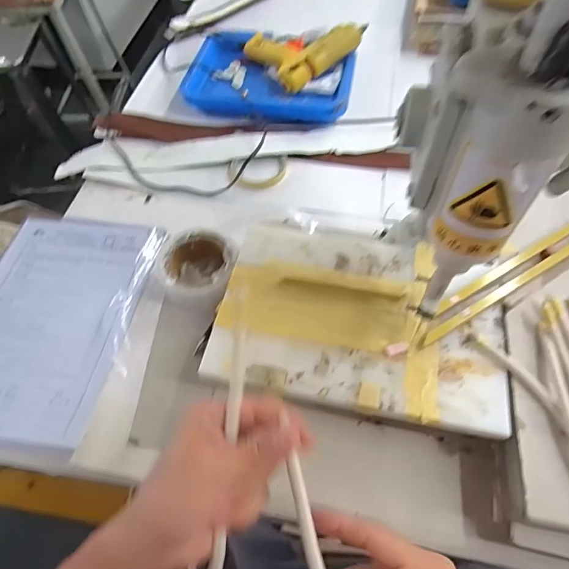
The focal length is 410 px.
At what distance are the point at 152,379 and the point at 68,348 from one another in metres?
0.118

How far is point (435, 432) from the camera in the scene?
43.6 centimetres

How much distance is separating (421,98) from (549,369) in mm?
291

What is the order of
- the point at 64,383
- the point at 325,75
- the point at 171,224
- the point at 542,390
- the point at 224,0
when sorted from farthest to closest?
the point at 224,0
the point at 325,75
the point at 171,224
the point at 64,383
the point at 542,390

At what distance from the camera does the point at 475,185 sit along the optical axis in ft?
0.833

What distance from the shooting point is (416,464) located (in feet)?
1.376

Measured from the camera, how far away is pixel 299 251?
494mm

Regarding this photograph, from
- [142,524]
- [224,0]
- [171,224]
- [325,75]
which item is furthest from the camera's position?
[224,0]

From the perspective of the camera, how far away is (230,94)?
704 millimetres

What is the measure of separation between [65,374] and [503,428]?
18.52 inches

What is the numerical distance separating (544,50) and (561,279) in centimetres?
33.5

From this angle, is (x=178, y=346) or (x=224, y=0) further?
(x=224, y=0)

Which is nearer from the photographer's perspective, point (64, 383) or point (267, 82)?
point (64, 383)

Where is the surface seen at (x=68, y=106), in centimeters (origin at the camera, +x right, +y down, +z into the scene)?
(-87.2, -71.7, 166.4)

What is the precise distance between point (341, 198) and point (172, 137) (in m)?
0.298

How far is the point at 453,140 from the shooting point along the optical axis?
0.254 metres

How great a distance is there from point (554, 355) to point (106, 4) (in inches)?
76.25

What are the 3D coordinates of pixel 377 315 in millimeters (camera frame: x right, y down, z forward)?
(99, 33, 440)

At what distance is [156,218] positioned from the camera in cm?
60.8

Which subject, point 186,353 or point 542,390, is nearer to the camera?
point 542,390

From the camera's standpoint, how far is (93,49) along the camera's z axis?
166.5 centimetres

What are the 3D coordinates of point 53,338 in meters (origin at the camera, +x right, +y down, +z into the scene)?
(-0.287, 0.067, 0.512)

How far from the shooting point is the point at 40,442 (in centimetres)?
45.0
